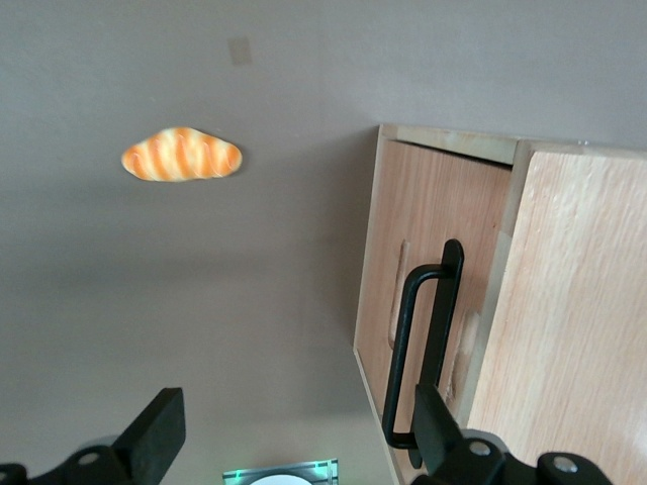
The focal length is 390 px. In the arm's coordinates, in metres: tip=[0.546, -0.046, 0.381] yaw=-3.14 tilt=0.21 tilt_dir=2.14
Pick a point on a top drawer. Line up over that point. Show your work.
Top drawer: at (420, 236)
Spot straight below the gripper: (282, 192)
Error right in the picture ~ 0.121 m
Error up in the picture ~ -0.007 m
Picture right, in the arm's axes = (cos(yaw), sin(yaw)) = (cos(-3.14), sin(-3.14)) = (-1.000, -0.002)
Picture up, in the arm's axes = (-sin(yaw), cos(yaw)) = (0.002, -1.000)
Move = error right * picture right + error up * picture up = 0.121 * (-1.000, -0.002) + (-0.007) * (0.002, -1.000) = (-0.121, 0.007) m
Goal = tip + move = (0.546, -0.046) + (-0.121, 0.007) = (0.425, -0.039) m
Length of the move = sqrt((-0.121)**2 + 0.007**2) = 0.121 m
Lined up to begin with (within 0.02 m)? 0.121 >= 0.02, so no
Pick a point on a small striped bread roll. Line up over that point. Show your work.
Small striped bread roll: at (182, 154)
Spot straight below the gripper: (282, 192)
Error right in the picture ~ -0.113 m
Error up in the picture ~ 0.056 m
Picture right, in the arm's axes = (cos(yaw), sin(yaw)) = (cos(-3.14), sin(-3.14)) = (-1.000, -0.002)
Picture up, in the arm's axes = (-sin(yaw), cos(yaw)) = (0.002, -1.000)
Move = error right * picture right + error up * picture up = -0.113 * (-1.000, -0.002) + 0.056 * (0.002, -1.000) = (0.113, -0.056) m
Goal = tip + move = (0.546, -0.046) + (0.113, -0.056) = (0.659, -0.102) m
Length of the move = sqrt(0.113**2 + (-0.056)**2) = 0.126 m
Lined up to begin with (within 0.02 m)? 0.126 >= 0.02, so no
